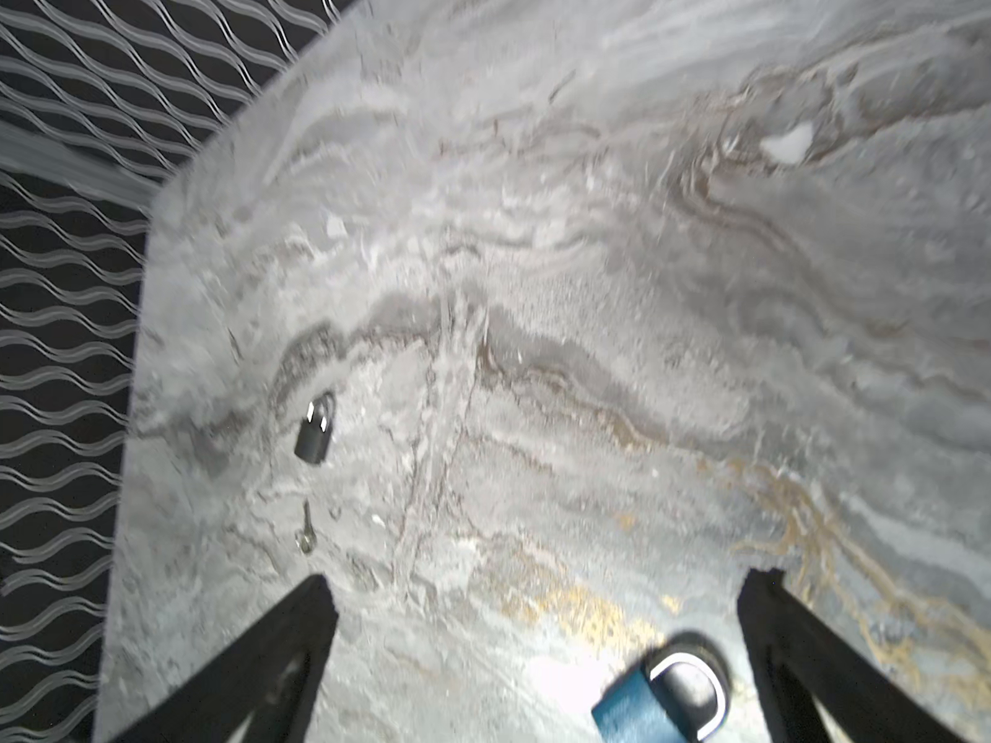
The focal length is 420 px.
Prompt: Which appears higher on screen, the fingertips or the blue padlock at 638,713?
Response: the fingertips

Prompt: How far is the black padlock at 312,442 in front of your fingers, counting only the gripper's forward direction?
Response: 21.7cm

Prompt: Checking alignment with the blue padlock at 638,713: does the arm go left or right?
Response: right

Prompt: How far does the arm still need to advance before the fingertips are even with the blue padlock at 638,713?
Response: 3.7cm

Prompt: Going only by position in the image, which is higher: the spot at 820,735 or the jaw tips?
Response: the jaw tips

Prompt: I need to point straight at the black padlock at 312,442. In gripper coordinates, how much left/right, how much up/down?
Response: left 18.0cm, down 12.1cm

